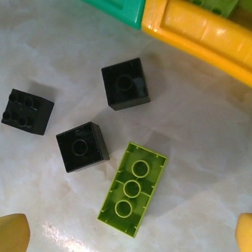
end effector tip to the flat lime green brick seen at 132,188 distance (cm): 7.9
